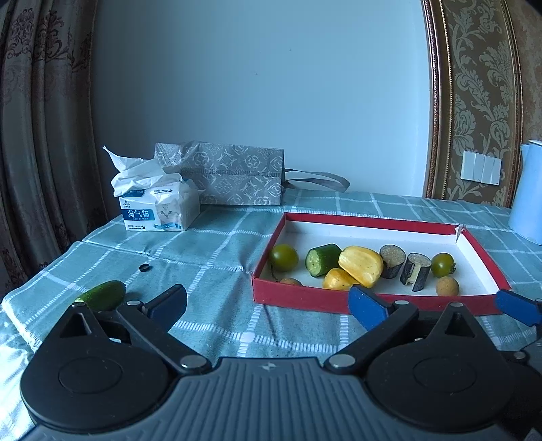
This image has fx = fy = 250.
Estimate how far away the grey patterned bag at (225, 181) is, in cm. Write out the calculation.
Physical size ≈ 12.3 cm
Edges: (224, 204), (229, 145)
Apparent size = √((229 - 224)² + (204 - 145)²) = 59 px
Depth = focal length · physical size / apparent size = 250 · 12.3 / 59 = 52.1 cm
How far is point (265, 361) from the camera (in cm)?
6.1
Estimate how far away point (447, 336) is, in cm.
6.1
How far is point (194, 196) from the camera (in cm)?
47.0
